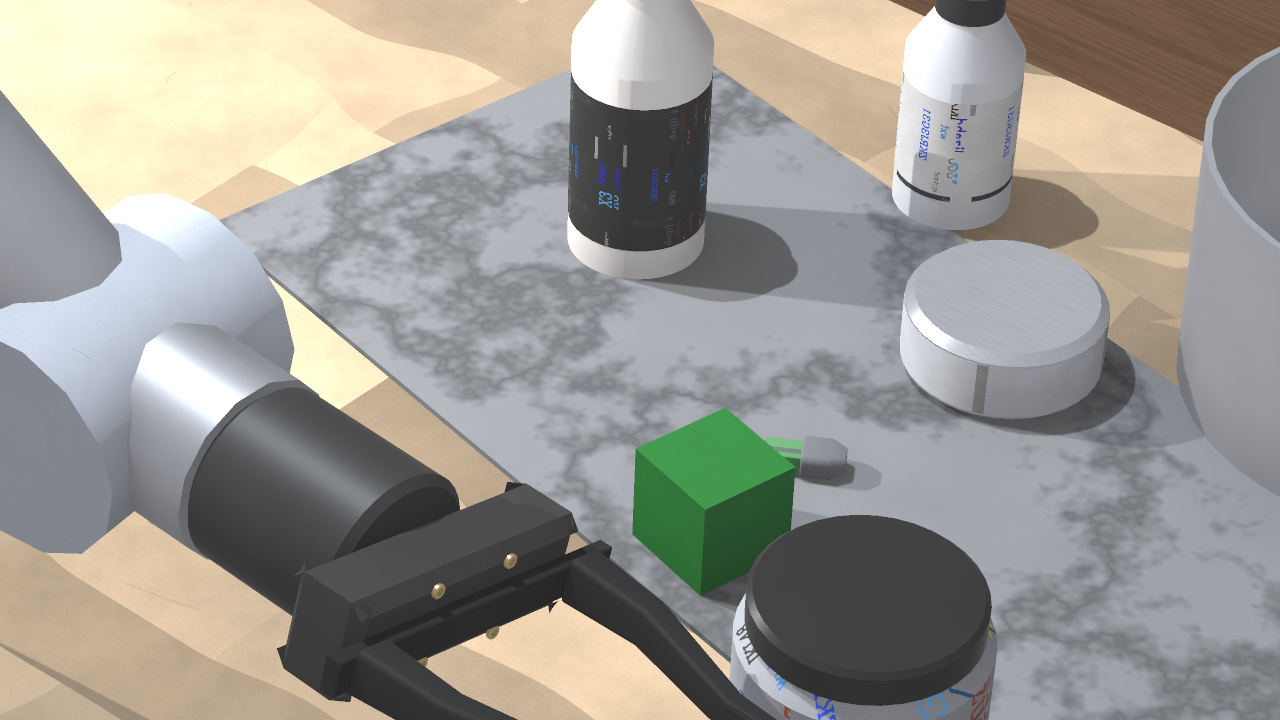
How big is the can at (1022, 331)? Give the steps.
True span ≈ 8.4 cm
Endpoints: (902, 318), (1106, 341)
Span in the image = √((1106 - 902)² + (341 - 318)²) = 205 px
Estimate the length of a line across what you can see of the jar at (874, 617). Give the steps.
True span ≈ 8.5 cm
Endpoints: (735, 617), (990, 617)
Span in the image = 990 - 735 = 255 px
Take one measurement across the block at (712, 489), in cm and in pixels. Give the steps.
True span ≈ 6.2 cm
Endpoints: (654, 554), (760, 437)
Span in the image = √((760 - 654)² + (554 - 437)²) = 158 px
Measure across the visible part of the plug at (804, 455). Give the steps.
True span ≈ 2.6 cm
Endpoints: (780, 453), (845, 460)
Span in the image = √((845 - 780)² + (460 - 453)²) = 65 px
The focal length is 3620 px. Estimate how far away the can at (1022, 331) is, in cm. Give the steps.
Distance from the camera = focal length × true span / span in the image = 3620 × 8.4 / 205 = 148.3 cm
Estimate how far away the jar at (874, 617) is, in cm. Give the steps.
Distance from the camera = focal length × true span / span in the image = 3620 × 8.5 / 255 = 120.7 cm
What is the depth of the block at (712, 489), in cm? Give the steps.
Distance from the camera = focal length × true span / span in the image = 3620 × 6.2 / 158 = 142.1 cm
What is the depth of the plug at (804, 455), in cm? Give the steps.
Distance from the camera = focal length × true span / span in the image = 3620 × 2.6 / 65 = 144.8 cm
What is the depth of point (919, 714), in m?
1.173
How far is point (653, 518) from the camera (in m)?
1.404
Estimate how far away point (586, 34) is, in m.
1.500
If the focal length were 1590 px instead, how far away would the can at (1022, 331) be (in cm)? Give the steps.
Distance from the camera = focal length × true span / span in the image = 1590 × 8.4 / 205 = 65.2 cm
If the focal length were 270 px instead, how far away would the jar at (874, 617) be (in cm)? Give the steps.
Distance from the camera = focal length × true span / span in the image = 270 × 8.5 / 255 = 9.0 cm
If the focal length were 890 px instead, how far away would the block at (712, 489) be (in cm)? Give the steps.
Distance from the camera = focal length × true span / span in the image = 890 × 6.2 / 158 = 34.9 cm
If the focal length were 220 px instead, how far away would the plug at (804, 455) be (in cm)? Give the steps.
Distance from the camera = focal length × true span / span in the image = 220 × 2.6 / 65 = 8.8 cm
